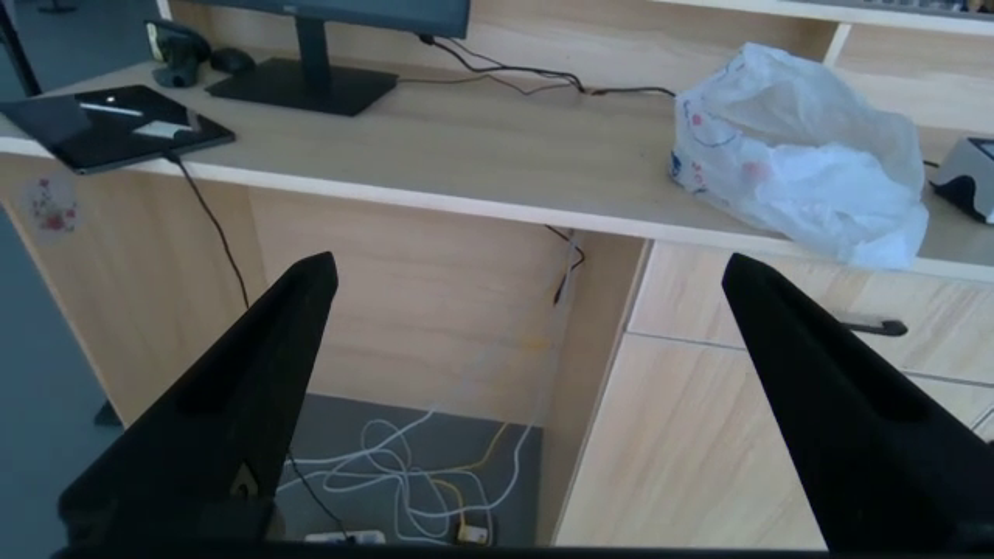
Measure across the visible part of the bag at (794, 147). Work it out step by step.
True size: about 24.1 cm
Edges: (676, 97), (921, 202)
Apparent size = sqrt((921 - 676)^2 + (202 - 97)^2) = 267 px
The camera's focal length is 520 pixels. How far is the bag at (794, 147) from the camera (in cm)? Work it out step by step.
Distance = focal length * true size / apparent size = 520 * 24.1 / 267 = 46.9 cm
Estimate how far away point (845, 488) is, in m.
0.083
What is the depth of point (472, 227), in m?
1.051
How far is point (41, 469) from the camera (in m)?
1.187
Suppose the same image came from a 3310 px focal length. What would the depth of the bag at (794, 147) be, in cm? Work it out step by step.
Distance = focal length * true size / apparent size = 3310 * 24.1 / 267 = 298.8 cm
